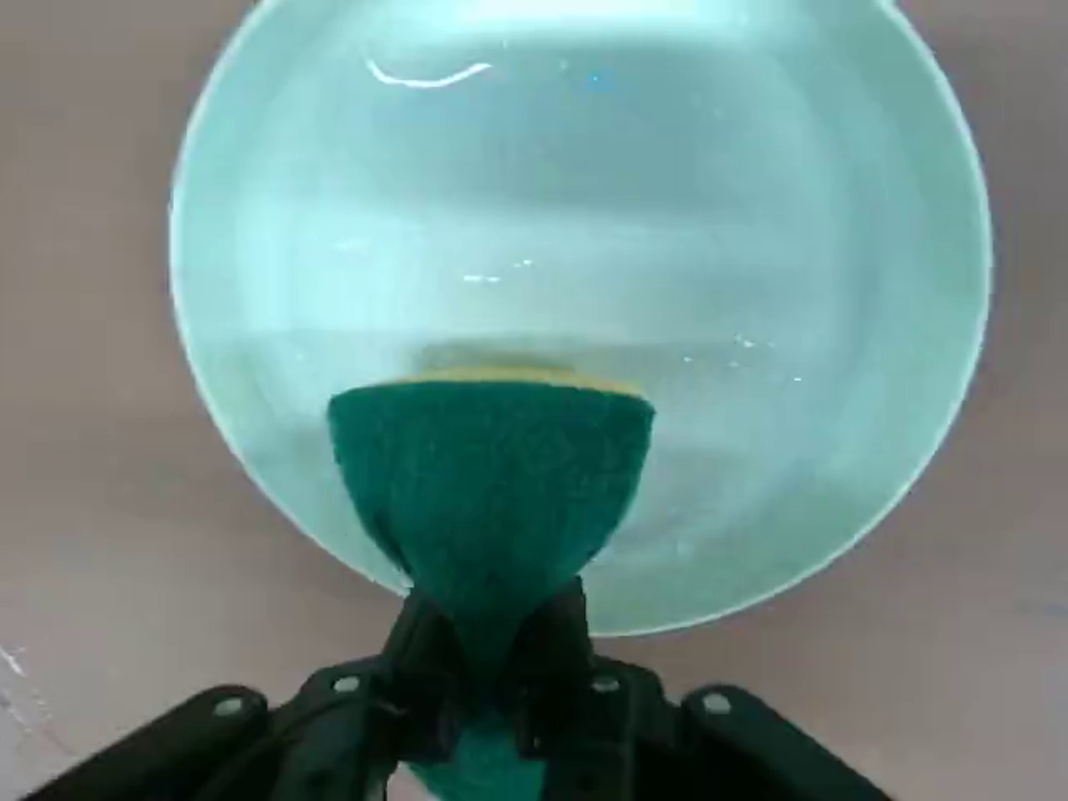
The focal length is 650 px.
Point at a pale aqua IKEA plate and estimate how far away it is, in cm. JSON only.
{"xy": [668, 217], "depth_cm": 15.0}
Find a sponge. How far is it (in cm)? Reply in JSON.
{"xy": [488, 484], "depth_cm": 12.6}
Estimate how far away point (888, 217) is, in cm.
14.0
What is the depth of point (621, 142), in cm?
14.2
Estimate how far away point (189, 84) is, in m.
0.147
